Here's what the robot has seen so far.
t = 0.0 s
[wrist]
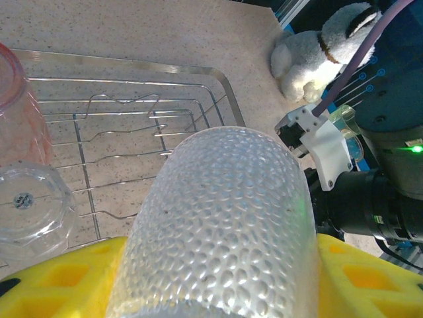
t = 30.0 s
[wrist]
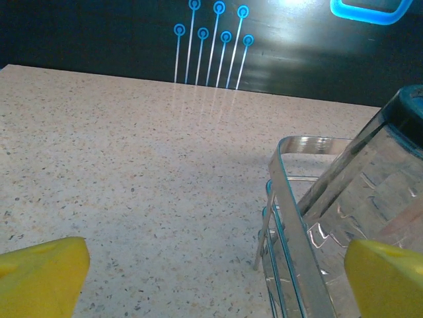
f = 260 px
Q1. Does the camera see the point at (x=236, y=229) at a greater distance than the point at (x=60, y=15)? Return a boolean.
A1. False

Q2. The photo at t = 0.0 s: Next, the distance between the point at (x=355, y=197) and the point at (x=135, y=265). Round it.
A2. About 20 centimetres

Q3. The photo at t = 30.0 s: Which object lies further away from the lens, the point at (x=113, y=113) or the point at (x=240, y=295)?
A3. The point at (x=113, y=113)

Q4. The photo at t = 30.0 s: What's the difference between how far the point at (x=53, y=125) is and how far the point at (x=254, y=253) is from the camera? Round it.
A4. About 8 centimetres

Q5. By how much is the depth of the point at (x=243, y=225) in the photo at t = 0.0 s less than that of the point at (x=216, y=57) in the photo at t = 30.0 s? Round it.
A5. 36 centimetres

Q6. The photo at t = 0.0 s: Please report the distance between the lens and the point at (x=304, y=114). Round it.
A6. About 23 centimetres

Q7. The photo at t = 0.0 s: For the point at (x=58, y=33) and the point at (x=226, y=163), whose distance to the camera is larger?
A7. The point at (x=58, y=33)

